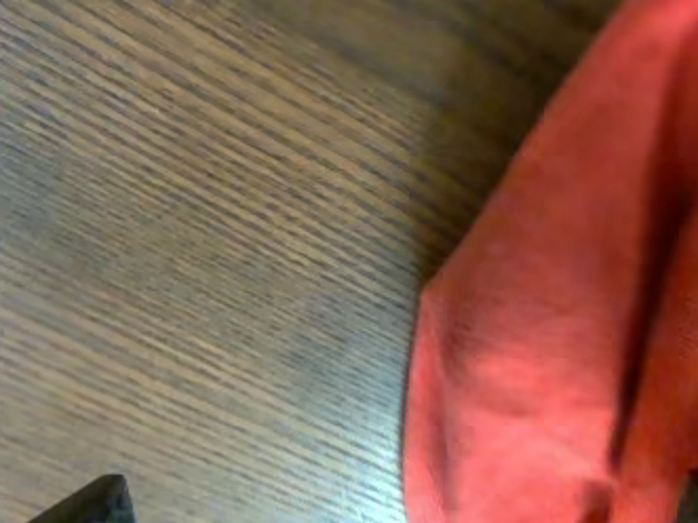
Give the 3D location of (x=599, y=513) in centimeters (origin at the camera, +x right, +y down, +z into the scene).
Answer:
(4.2, 4.3, 11.1)

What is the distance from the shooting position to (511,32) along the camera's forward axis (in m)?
0.101

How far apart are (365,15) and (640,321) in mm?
59

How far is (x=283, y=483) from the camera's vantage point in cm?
13.0

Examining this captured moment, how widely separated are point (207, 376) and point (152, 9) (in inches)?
2.35

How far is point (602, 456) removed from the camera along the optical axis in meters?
0.104

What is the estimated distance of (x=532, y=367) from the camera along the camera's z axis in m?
0.096

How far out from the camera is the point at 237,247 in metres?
0.112

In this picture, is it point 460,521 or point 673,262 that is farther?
point 460,521

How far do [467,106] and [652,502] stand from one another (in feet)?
0.218

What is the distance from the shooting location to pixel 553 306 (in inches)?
3.66

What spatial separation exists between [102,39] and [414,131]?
4.7 centimetres

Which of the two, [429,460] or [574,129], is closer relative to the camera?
[574,129]

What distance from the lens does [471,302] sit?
0.096 metres

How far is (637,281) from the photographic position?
91 mm

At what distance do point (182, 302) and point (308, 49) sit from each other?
0.150 ft

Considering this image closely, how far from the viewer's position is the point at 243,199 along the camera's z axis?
0.110 meters

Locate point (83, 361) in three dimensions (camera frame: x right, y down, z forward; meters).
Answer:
(-0.044, 0.017, 0.119)

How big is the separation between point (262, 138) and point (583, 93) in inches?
1.89

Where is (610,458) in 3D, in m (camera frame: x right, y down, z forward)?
(0.041, 0.031, 0.104)
